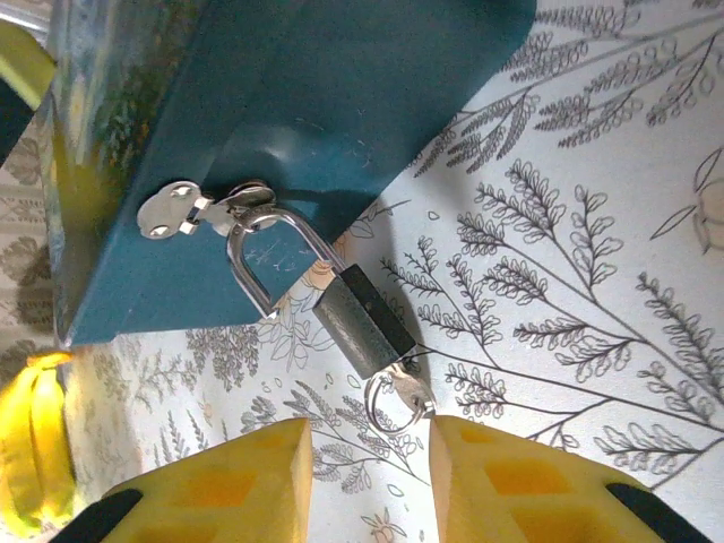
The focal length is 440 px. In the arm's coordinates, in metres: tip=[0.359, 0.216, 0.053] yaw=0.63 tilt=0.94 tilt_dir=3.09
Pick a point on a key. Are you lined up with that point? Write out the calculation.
Key: pixel (404, 397)
Where the gripper would land if lowered straight down: (474, 410)
Offset right in the image ≈ -0.024 m
Offset up in the image ≈ 0.000 m
Image right, in the arm's axes = (cos(yaw), sin(yaw)) = (cos(0.63), sin(0.63)) = (0.808, 0.589)
Image up, in the arm's axes = (-sin(yaw), cos(yaw)) = (-0.589, 0.808)
Move = offset right × image right + offset up × image up = -0.024 × (0.808, 0.589) + 0.000 × (-0.589, 0.808) = (-0.019, -0.014) m
Target = tip + move = (0.359, 0.216) + (-0.019, -0.014) = (0.340, 0.202) m
Distance to move = √((-0.019)² + (-0.014)²) = 0.024 m
Lined up (within 0.02 m)? 0.024 ≥ 0.02, so no
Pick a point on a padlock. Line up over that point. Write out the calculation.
Padlock: pixel (362, 322)
Where the gripper would land if lowered straight down: (474, 410)
Offset right in the image ≈ -0.021 m
Offset up in the image ≈ 0.024 m
Image right, in the arm's axes = (cos(yaw), sin(yaw)) = (cos(0.63), sin(0.63)) = (0.808, 0.589)
Image up, in the arm's axes = (-sin(yaw), cos(yaw)) = (-0.589, 0.808)
Move = offset right × image right + offset up × image up = -0.021 × (0.808, 0.589) + 0.024 × (-0.589, 0.808) = (-0.031, 0.007) m
Target = tip + move = (0.359, 0.216) + (-0.031, 0.007) = (0.328, 0.223) m
Distance to move = √((-0.031)² + 0.007²) = 0.032 m
Lined up before moving (within 0.02 m)? 0.032 ≥ 0.02, so no
